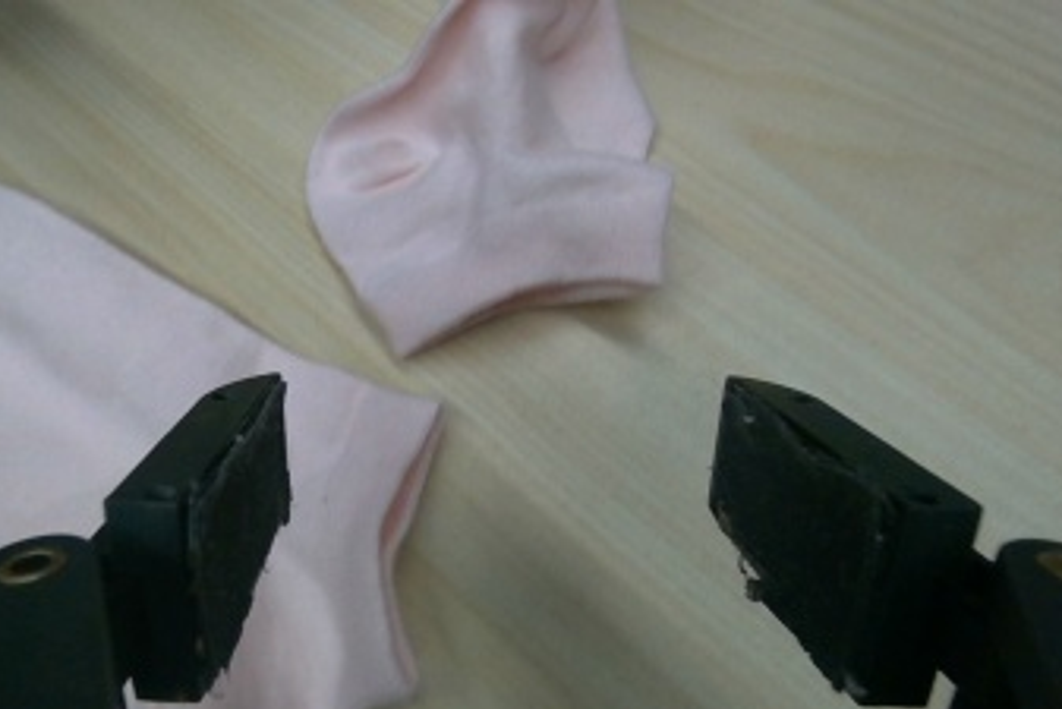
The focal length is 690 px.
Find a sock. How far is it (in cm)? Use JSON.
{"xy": [490, 196], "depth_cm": 15.5}
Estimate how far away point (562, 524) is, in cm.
14.7
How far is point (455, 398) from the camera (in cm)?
16.0
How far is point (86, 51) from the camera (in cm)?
21.1
